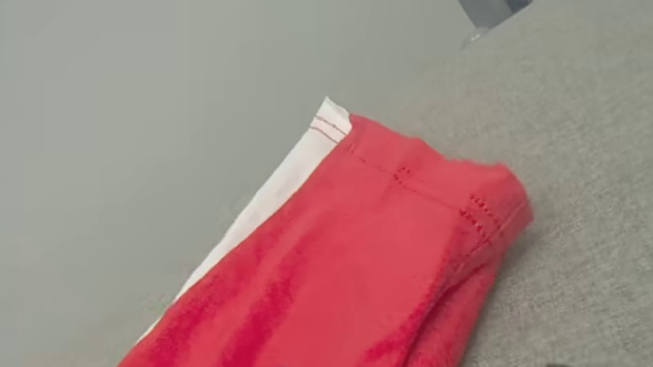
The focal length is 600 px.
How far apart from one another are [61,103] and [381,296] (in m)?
0.568

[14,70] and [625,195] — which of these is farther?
[14,70]

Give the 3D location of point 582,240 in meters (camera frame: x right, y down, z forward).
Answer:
(0.067, 0.014, 0.152)

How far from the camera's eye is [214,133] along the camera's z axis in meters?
0.666

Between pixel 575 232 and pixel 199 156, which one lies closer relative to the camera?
pixel 575 232

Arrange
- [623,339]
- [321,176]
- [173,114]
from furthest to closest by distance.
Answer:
[173,114] > [321,176] > [623,339]

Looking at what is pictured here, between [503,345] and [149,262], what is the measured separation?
68.7 centimetres

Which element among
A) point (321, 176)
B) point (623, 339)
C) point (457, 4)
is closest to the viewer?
point (623, 339)

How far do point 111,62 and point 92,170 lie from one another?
5.20 inches

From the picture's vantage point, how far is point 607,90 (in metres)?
0.190

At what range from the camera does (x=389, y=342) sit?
148mm

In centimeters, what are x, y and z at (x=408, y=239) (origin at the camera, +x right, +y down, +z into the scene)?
(2.4, 1.6, 17.6)

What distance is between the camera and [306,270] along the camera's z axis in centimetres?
21.9

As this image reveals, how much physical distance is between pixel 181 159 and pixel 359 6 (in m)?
0.248

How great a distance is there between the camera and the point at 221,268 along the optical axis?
247 mm

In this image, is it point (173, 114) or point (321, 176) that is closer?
point (321, 176)

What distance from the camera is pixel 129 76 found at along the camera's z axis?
24.99 inches

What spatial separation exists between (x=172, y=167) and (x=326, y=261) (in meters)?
0.510

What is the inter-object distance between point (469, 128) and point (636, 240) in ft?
0.331

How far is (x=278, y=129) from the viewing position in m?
0.657

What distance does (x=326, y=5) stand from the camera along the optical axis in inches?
22.94

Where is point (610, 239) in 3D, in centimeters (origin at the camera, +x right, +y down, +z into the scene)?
(7.2, 1.3, 14.6)

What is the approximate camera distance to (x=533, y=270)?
157 millimetres
